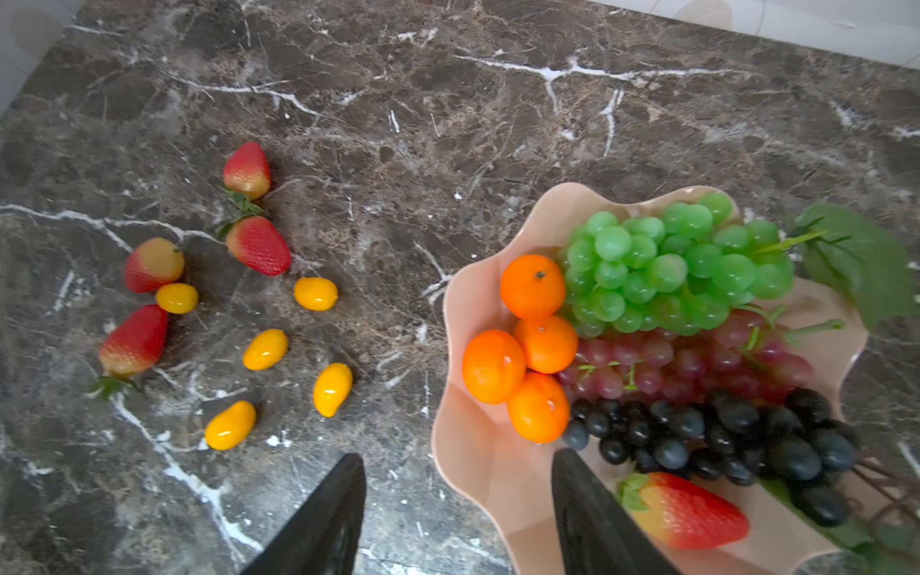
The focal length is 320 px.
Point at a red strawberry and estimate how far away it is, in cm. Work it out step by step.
Location: (247, 176)
Opposite edges: (232, 190), (265, 157)
Size in pixels = √((265 − 232)² + (190 − 157)²) = 47 px
Real size ≈ 4.1 cm
Distance from the camera = focal length × real size / size in pixels = 320 × 4.1 / 47 = 27.9 cm
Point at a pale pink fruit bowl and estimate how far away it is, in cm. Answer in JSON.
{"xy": [490, 464], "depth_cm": 20.8}
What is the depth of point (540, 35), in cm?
33.2
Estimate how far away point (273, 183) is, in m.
0.33
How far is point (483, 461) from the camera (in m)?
0.21
